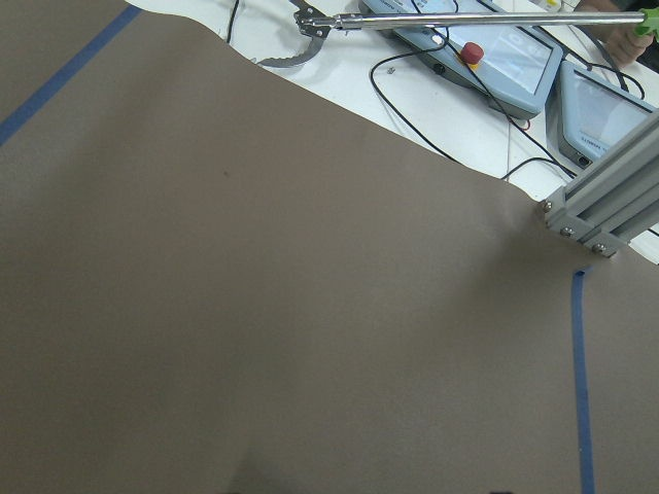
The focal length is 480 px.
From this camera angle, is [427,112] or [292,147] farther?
[427,112]

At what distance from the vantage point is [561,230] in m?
0.394

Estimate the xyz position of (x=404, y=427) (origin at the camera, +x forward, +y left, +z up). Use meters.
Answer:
(0.266, -0.041, -0.099)

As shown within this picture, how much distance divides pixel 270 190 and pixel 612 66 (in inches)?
33.01

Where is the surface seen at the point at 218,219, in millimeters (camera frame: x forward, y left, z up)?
(294, 68, 18)

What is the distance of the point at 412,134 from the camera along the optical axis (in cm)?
57.8

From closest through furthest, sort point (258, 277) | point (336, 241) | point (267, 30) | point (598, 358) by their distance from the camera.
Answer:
point (258, 277) < point (336, 241) < point (598, 358) < point (267, 30)

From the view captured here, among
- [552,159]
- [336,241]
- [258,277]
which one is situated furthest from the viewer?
[552,159]

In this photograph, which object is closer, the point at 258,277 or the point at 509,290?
the point at 258,277

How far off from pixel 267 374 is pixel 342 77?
0.434m

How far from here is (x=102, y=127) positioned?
0.299m

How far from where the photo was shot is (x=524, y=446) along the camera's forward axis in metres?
0.287

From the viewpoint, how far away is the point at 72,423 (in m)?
0.212

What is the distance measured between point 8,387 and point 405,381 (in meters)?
0.200

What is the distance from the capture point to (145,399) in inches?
8.95

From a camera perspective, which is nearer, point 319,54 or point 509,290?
point 509,290

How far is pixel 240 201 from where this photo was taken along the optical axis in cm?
30.7

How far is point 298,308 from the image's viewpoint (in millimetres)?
281

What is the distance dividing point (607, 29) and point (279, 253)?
89.7cm

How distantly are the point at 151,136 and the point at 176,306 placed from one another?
0.394ft

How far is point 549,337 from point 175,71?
1.078 ft

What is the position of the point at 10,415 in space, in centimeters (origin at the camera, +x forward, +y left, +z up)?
(20.5, 13.8, -7.1)

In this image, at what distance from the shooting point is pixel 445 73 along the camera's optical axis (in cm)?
65.9
